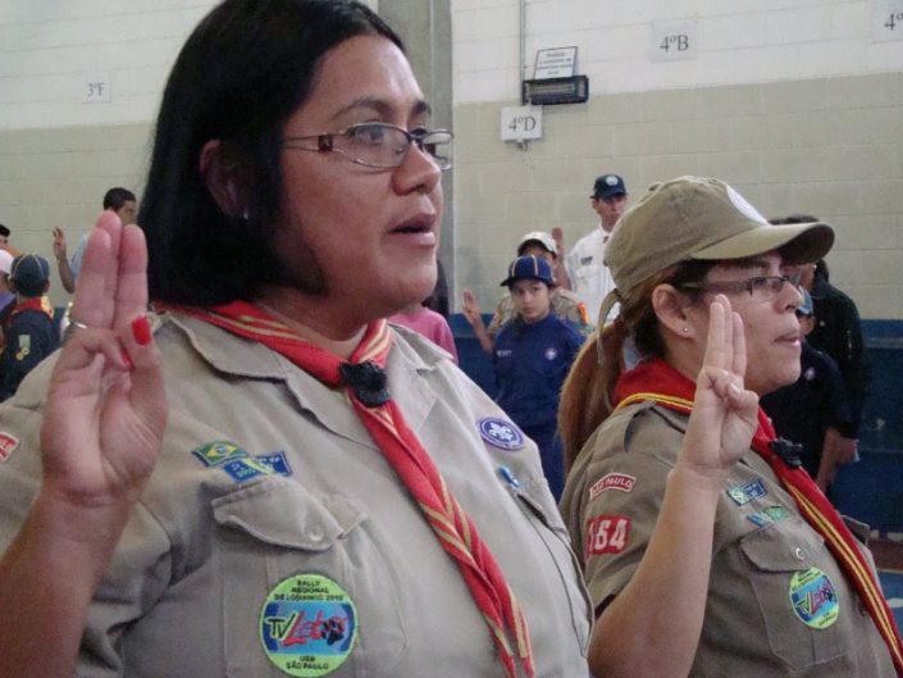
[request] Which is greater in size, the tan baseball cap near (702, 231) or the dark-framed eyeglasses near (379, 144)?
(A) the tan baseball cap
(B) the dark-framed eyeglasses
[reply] (A) the tan baseball cap
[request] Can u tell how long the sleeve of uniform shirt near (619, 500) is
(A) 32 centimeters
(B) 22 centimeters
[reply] (B) 22 centimeters
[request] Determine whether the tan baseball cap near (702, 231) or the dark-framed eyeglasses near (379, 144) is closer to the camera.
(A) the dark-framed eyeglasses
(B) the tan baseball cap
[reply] (A) the dark-framed eyeglasses
